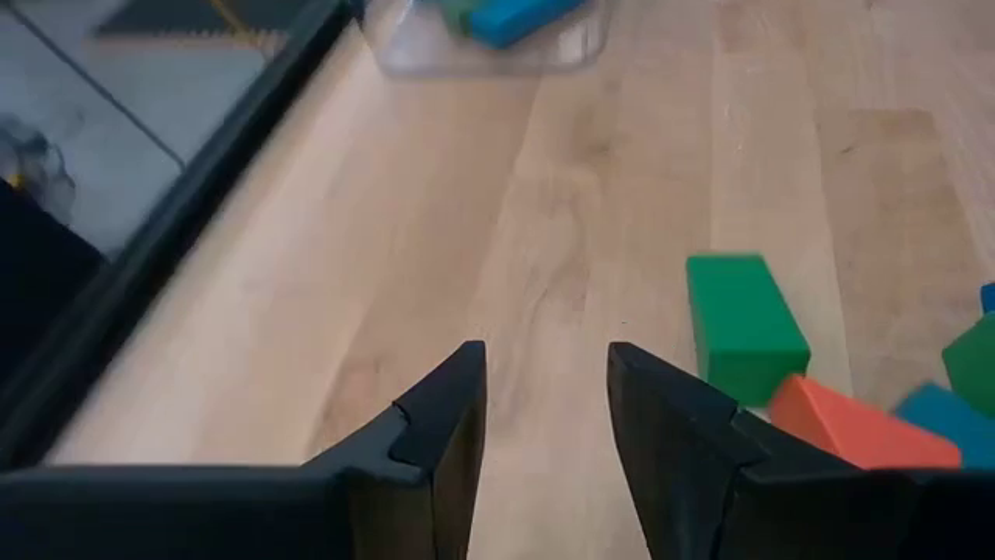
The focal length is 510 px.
the green block at (x=743, y=324) left/right of gripper:
Right.
forward reach from the jaw tips to the green block at (x=743, y=324):
0.056 metres.
